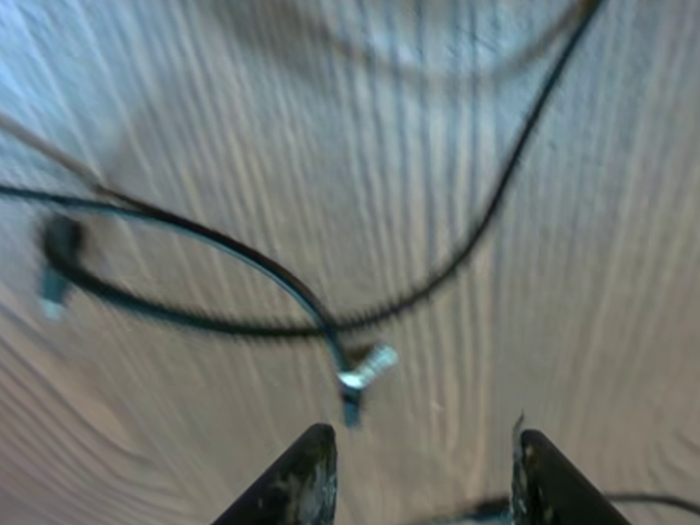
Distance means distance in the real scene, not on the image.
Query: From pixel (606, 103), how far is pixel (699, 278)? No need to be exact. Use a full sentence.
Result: The direct distance between pixel (606, 103) and pixel (699, 278) works out to 0.09 m.
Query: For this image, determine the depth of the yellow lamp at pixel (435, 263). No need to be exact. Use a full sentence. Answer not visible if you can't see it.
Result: not visible
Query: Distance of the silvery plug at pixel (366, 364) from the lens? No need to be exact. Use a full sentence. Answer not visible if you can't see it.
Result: The distance between the lens and the silvery plug at pixel (366, 364) is 0.23 m.
